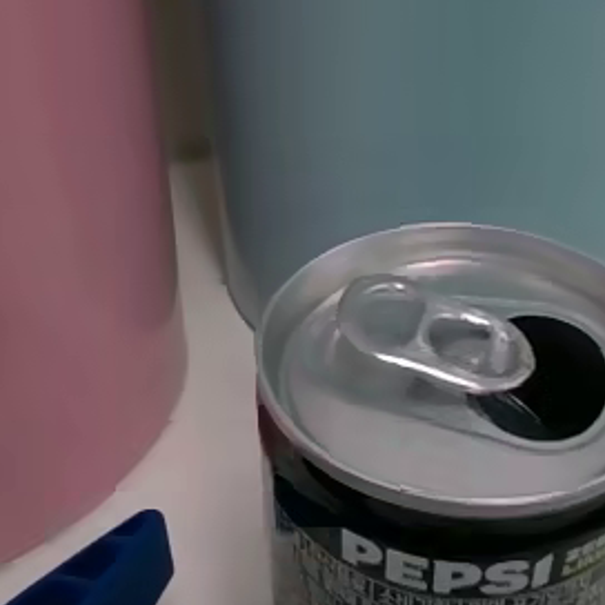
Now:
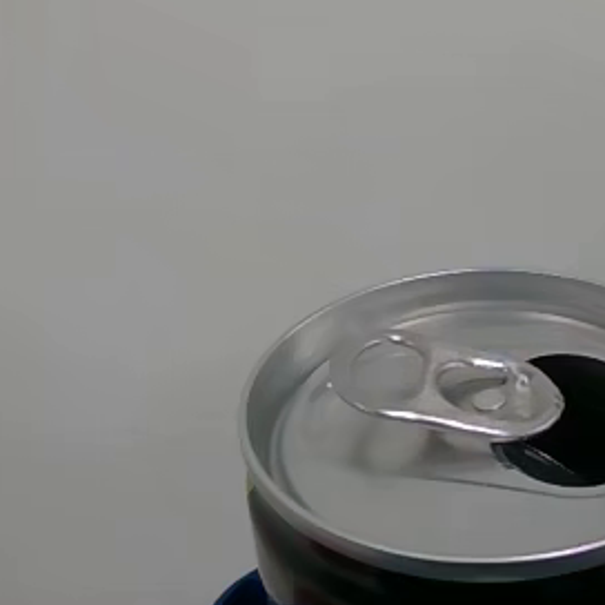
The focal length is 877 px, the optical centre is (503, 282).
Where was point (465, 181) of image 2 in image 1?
out of view
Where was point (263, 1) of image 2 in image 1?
out of view
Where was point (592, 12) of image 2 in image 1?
out of view
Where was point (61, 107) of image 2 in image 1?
out of view
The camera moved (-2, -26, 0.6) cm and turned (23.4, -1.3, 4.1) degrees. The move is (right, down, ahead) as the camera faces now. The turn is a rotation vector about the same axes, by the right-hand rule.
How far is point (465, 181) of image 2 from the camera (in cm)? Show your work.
In image 1: out of view, so can't triangulate
Estimated depth ≈ 27.4 cm
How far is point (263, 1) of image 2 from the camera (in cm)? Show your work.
In image 1: out of view, so can't triangulate
Estimated depth ≈ 25.0 cm
